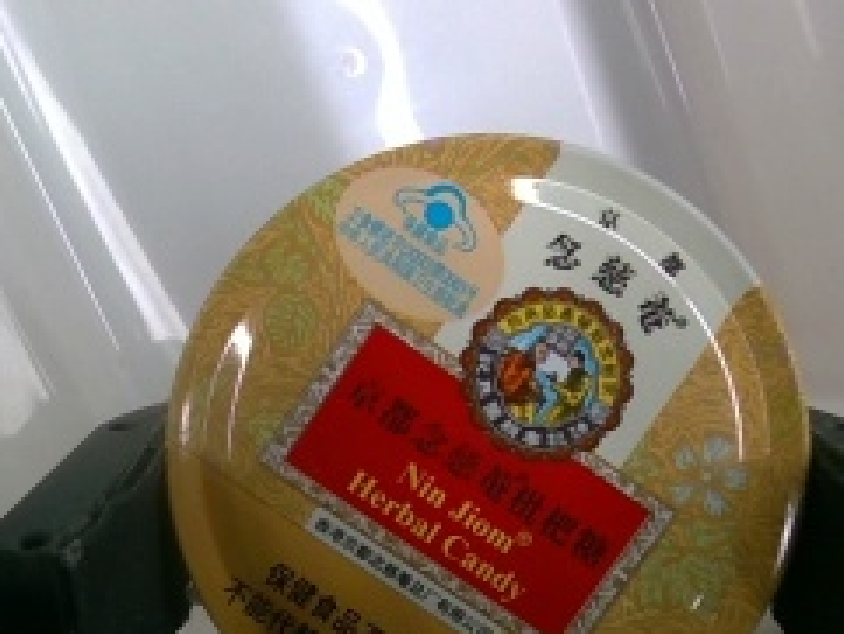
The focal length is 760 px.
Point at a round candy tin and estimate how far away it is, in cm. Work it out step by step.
Pixel: (488, 415)
Opposite edges: (179, 368), (784, 533)
Span in the image = sqrt((784 - 179)**2 + (533 - 368)**2) = 627 px
True span ~ 6.5 cm
Distance = focal length * true span / span in the image = 760 * 6.5 / 627 = 7.9 cm
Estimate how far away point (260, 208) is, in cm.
17.5
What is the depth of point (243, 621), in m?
0.08
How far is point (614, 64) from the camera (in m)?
0.18
